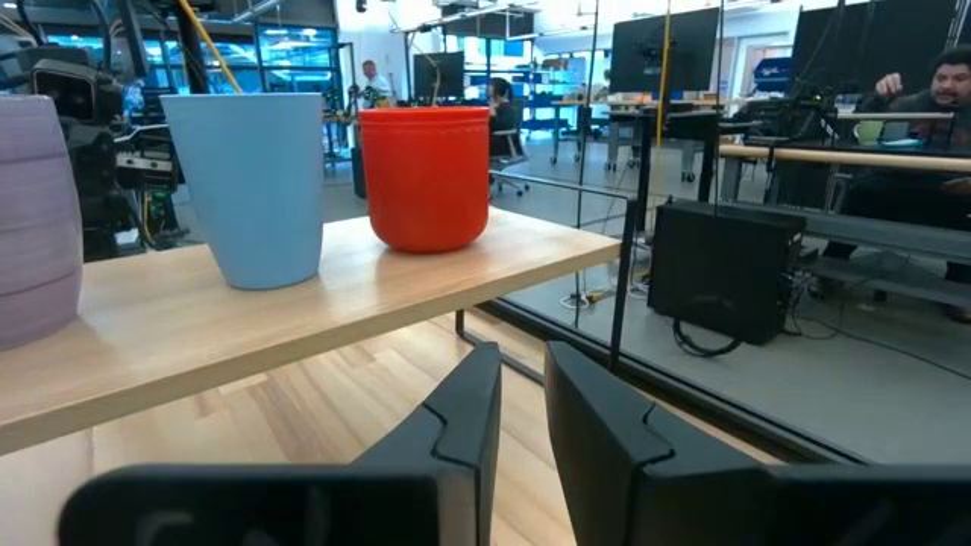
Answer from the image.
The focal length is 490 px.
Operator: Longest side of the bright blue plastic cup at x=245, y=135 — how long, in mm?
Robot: Roughly 104mm.
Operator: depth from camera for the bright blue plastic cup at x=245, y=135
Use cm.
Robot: Close to 23.2cm.
